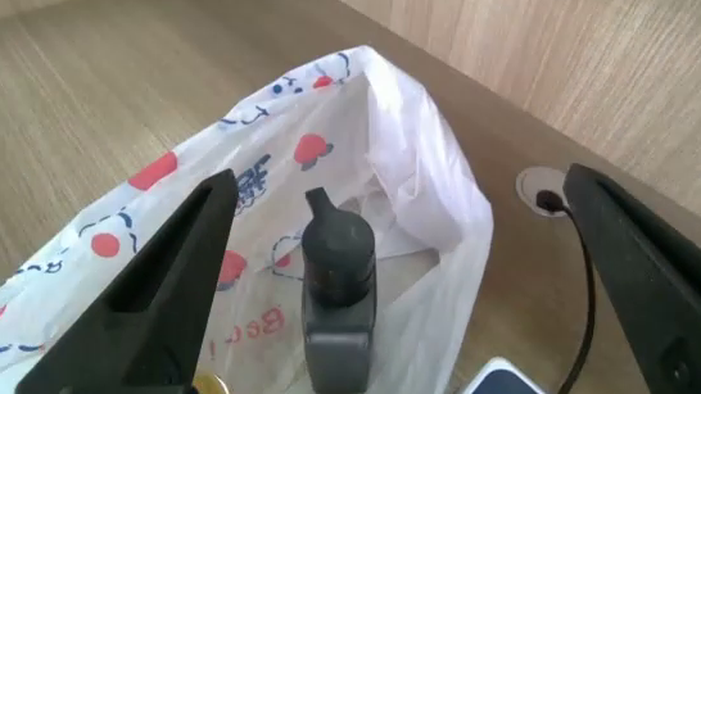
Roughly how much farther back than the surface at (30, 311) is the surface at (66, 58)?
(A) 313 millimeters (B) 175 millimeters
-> A
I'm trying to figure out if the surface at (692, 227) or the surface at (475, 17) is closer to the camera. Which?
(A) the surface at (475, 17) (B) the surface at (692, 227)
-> B
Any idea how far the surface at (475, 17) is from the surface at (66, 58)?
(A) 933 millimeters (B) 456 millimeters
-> B
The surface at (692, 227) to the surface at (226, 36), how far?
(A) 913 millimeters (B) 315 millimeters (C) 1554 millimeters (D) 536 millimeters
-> D
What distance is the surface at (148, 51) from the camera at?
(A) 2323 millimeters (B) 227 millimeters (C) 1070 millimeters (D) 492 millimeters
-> D
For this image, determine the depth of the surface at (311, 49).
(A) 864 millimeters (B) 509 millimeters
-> B
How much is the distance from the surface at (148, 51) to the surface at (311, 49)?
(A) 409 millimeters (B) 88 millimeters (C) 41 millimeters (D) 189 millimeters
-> D
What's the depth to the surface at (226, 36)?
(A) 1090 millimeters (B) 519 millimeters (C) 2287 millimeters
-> B
